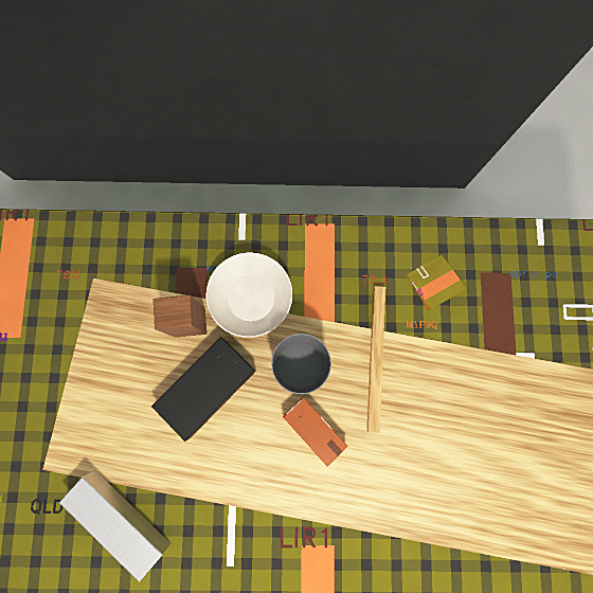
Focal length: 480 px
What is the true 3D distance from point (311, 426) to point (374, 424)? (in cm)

7.4

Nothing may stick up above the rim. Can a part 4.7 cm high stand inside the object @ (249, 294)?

No

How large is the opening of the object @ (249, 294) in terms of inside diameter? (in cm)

9.6

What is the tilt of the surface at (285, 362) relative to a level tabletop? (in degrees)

1

